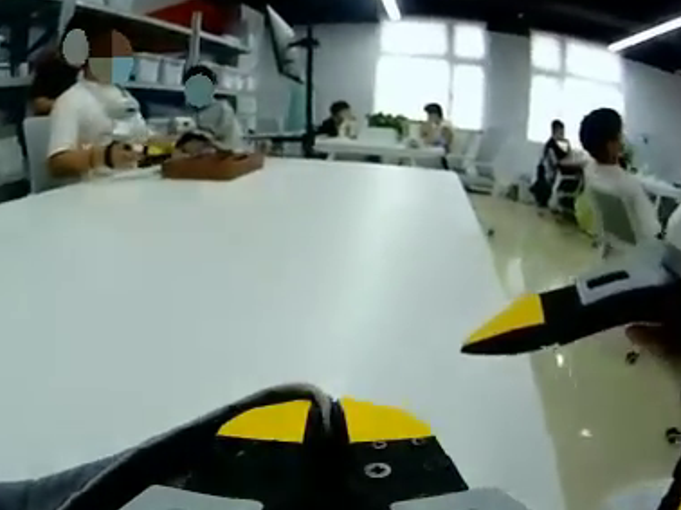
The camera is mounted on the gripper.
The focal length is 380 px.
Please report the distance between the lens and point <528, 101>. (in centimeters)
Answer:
467.4 cm
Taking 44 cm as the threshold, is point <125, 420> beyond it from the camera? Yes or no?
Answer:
no
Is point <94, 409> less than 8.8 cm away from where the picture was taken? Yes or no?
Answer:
no
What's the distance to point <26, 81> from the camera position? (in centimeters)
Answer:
145.8 cm
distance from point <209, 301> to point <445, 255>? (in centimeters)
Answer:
34.8 cm
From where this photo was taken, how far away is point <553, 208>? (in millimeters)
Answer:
4287 mm
